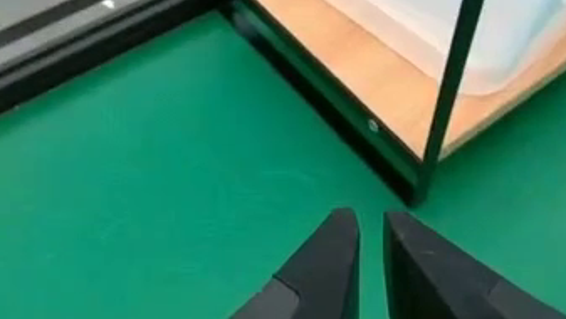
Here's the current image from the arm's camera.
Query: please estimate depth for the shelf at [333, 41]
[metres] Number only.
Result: 0.305
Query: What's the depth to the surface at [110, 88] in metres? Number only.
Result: 0.362
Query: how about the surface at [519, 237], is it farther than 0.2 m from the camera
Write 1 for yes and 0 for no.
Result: 1
